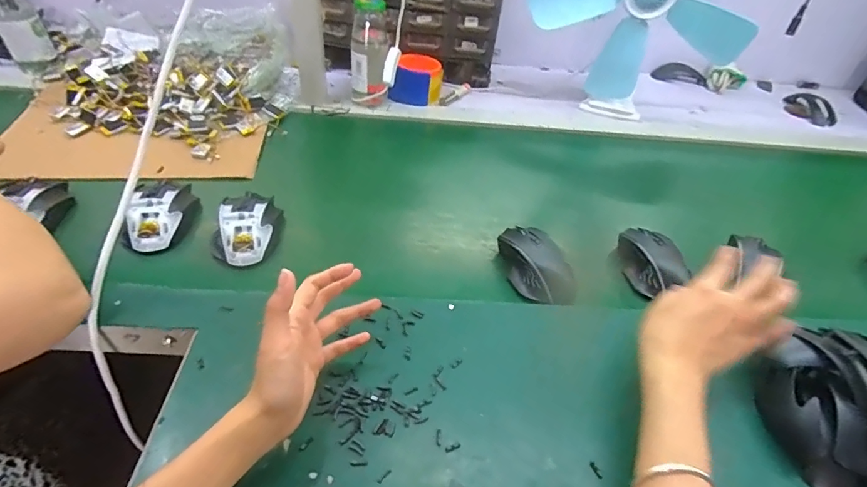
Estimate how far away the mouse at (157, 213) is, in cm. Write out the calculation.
Endpoints: (125, 214), (199, 213)
Actual span ≈ 8.9 cm
Apparent span = √((199 − 125)² + (214 − 213)²) = 74 px
Focal length ≈ 460 px
Distance = focal length × actual span / apparent span = 460 × 8.9 / 74 = 55.3 cm
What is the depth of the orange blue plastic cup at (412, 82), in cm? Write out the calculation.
Endpoints: (388, 89), (440, 89)
Actual span ≈ 9.5 cm
Apparent span = 440 − 388 = 52 px
Distance = focal length × actual span / apparent span = 460 × 9.5 / 52 = 84.0 cm
